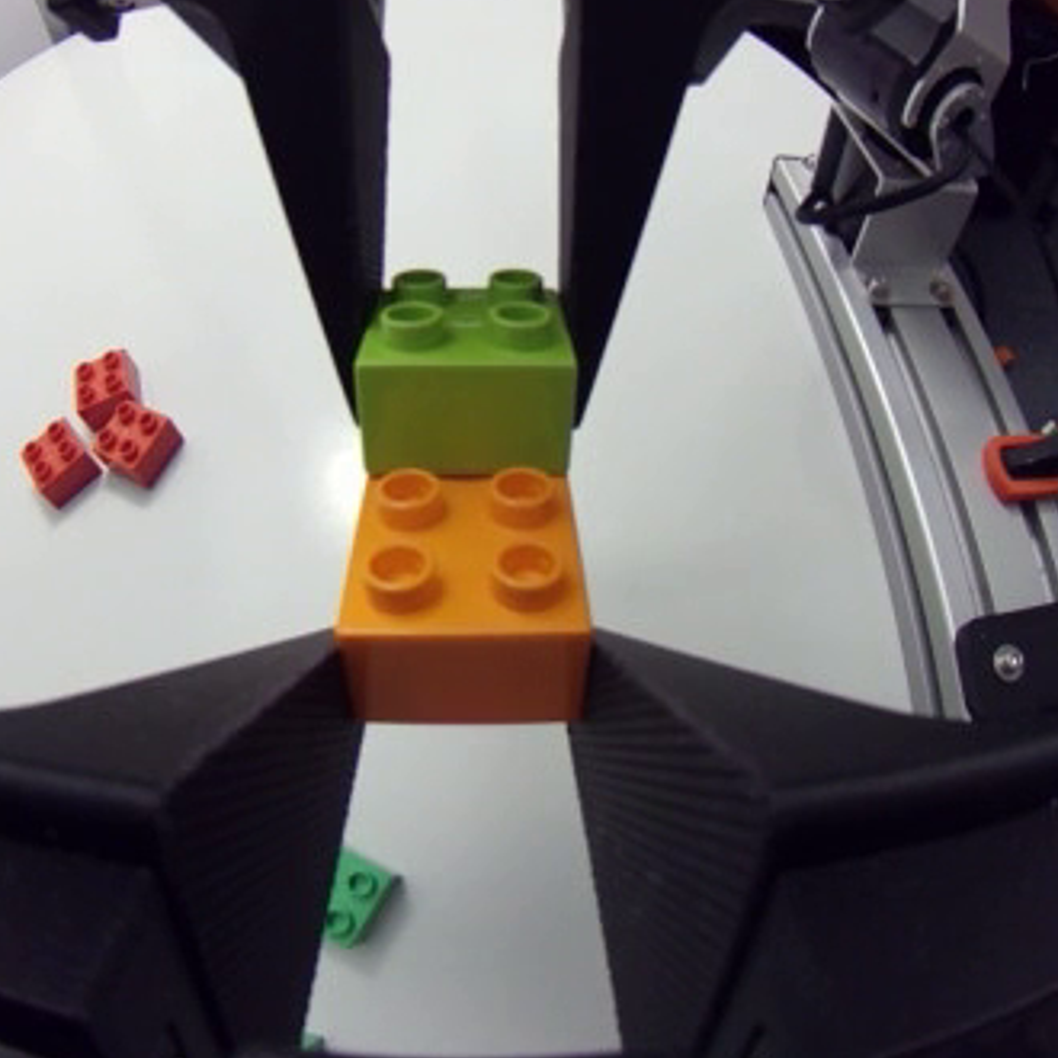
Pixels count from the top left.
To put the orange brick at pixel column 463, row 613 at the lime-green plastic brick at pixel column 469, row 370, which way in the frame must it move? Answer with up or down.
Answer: up
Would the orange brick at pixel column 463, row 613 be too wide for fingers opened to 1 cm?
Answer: yes
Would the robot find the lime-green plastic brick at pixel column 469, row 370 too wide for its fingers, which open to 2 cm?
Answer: yes
